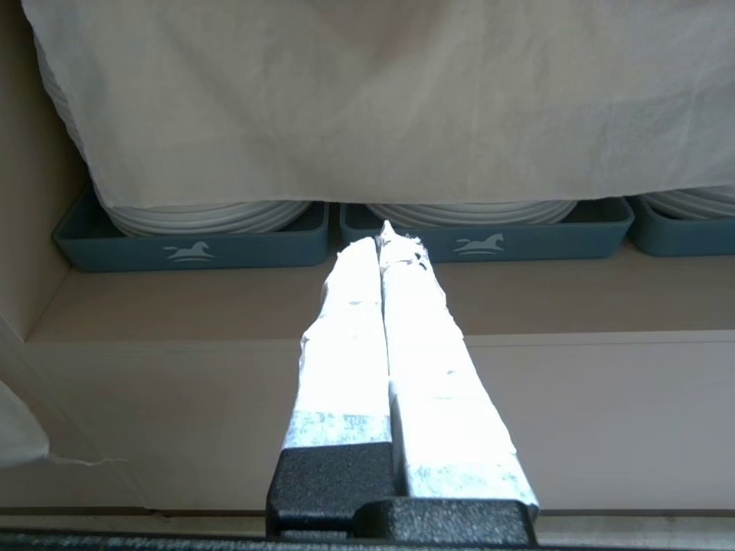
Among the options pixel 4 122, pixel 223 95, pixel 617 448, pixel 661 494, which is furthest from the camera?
pixel 661 494

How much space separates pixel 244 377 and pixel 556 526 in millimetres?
463

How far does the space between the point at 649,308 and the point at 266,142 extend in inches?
13.10

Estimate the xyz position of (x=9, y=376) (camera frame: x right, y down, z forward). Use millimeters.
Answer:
(-325, 92, 417)

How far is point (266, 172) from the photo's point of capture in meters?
0.386

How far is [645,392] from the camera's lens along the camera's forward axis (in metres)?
0.440

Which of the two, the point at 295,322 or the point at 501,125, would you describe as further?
the point at 295,322

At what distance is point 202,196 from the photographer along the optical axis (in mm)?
396

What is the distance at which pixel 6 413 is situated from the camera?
1.422 ft

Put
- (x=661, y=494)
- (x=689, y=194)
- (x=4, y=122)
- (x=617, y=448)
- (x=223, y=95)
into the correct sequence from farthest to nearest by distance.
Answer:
(x=661, y=494), (x=617, y=448), (x=689, y=194), (x=4, y=122), (x=223, y=95)

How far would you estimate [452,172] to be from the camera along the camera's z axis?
38.2cm

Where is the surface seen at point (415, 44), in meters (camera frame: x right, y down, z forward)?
(0.030, -0.149, 0.317)

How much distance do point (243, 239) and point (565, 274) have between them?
0.283 meters

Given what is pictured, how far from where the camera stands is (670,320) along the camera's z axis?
39.6 cm

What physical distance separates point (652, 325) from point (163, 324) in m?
0.396

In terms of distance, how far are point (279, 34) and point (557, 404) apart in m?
0.378

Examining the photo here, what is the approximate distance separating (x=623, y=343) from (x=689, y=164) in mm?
146

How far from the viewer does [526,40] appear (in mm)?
322

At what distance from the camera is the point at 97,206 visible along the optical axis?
1.568 ft

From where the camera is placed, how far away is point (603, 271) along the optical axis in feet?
1.430

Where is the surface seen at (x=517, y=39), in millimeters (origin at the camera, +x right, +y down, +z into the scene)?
(97, -153, 321)

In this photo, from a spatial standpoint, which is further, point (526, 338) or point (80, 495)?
point (80, 495)
